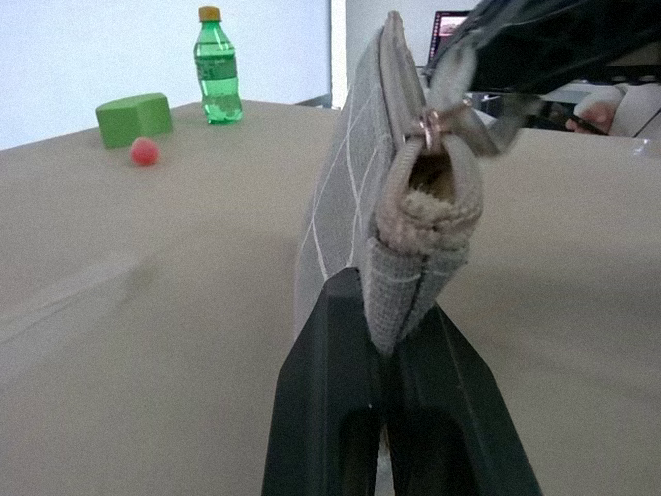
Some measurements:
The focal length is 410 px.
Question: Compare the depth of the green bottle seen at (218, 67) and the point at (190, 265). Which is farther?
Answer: the green bottle seen at (218, 67)

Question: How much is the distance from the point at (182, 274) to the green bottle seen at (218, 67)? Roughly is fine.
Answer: 46 centimeters

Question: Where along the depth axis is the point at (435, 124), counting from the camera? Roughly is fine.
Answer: 7 centimeters

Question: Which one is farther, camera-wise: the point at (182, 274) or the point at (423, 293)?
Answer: the point at (182, 274)

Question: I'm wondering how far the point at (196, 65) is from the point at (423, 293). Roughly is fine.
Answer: 66 centimeters

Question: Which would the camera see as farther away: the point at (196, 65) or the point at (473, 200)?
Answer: the point at (196, 65)

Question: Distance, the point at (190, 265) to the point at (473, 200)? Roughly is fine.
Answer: 25 centimeters

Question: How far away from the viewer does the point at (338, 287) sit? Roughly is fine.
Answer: 8 centimeters

